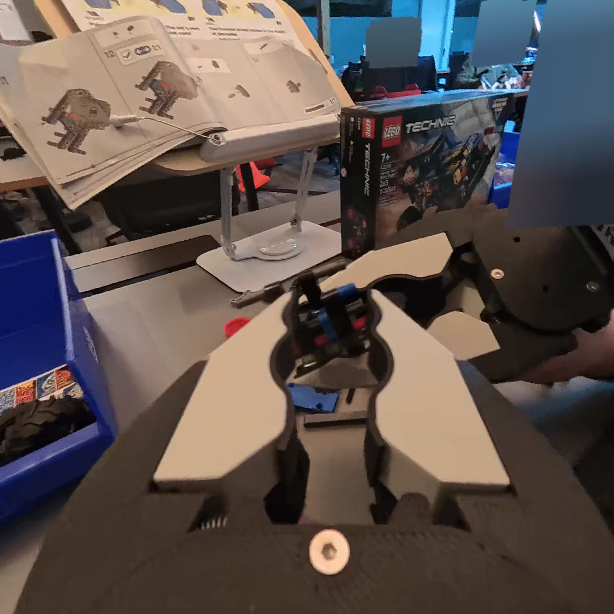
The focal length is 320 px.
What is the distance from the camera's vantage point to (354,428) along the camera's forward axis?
254 mm

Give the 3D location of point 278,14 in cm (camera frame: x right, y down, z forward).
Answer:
(-3.8, -41.3, 49.3)

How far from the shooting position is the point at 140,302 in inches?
17.70

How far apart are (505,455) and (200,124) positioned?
390 mm

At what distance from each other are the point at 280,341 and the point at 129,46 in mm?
399

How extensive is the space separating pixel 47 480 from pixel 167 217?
1.386 meters

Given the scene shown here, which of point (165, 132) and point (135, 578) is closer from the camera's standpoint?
point (135, 578)

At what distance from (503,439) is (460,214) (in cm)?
14.5

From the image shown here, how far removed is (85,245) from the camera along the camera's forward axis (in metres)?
2.617

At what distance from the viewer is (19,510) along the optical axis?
209mm

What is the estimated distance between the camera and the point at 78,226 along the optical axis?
2844mm

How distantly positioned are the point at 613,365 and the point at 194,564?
0.839 feet

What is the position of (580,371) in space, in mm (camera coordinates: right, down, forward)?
(174, 41, 189)

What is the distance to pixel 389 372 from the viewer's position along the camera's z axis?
87 millimetres

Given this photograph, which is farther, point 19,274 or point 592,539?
point 19,274

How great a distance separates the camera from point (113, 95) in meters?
0.343

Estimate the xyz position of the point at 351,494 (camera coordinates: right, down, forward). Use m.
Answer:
(0.031, 0.130, 0.211)

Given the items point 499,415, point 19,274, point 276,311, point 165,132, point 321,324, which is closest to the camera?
point 499,415

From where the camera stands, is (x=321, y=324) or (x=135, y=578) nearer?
(x=135, y=578)

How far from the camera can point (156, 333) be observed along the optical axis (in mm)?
390

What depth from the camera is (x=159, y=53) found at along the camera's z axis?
1.165 feet

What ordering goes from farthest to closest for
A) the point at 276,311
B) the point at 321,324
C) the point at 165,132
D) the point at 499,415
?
the point at 165,132 → the point at 321,324 → the point at 276,311 → the point at 499,415

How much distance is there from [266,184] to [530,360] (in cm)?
372.7
